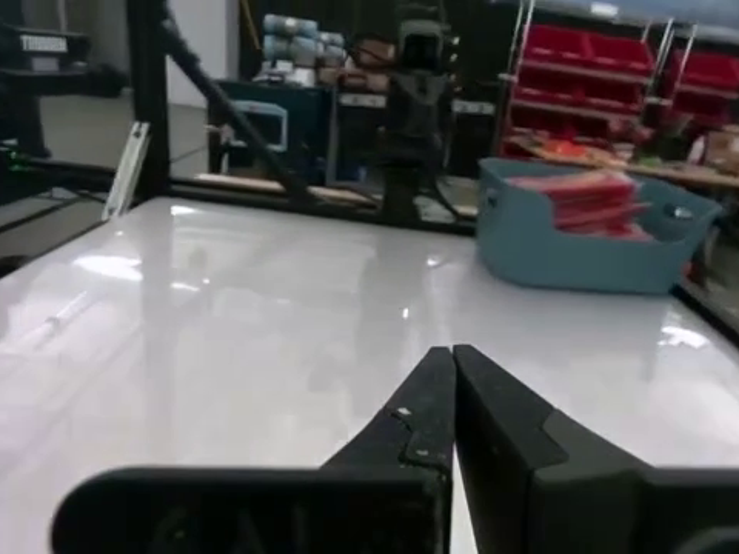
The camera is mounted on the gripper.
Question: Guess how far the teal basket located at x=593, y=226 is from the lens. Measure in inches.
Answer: 23.0 inches

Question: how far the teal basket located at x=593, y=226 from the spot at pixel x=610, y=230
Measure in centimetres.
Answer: 2.7 centimetres

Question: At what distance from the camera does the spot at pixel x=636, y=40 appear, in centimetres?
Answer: 365.4 centimetres

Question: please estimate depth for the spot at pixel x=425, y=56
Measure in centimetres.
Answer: 54.0 centimetres

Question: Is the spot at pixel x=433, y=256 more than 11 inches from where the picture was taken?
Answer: yes

